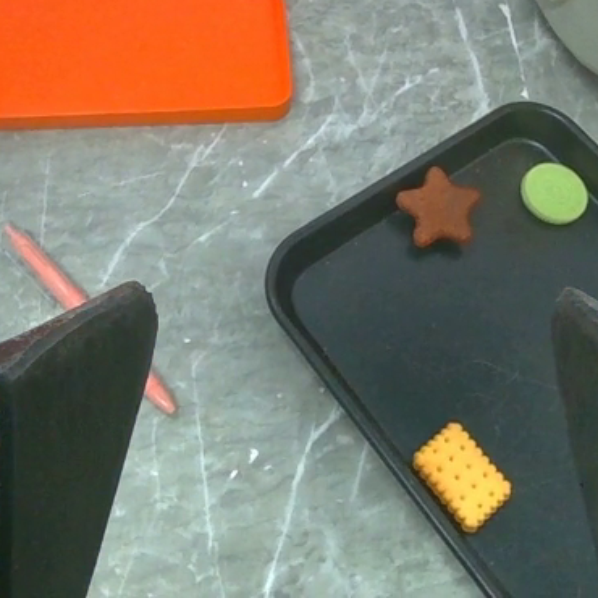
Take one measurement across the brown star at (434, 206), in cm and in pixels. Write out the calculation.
Actual span ≈ 4.6 cm
Endpoints: (402, 209), (476, 203)
Apparent span = √((476 − 402)² + (209 − 203)²) = 74 px
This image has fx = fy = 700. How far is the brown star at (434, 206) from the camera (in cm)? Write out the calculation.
Depth = focal length × actual span / apparent span = 700 × 4.6 / 74 = 43.5 cm
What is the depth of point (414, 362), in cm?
39.6
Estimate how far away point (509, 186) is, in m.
0.464
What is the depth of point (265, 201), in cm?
43.1
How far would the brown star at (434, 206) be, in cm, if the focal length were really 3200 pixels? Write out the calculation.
Depth = focal length × actual span / apparent span = 3200 × 4.6 / 74 = 198.9 cm
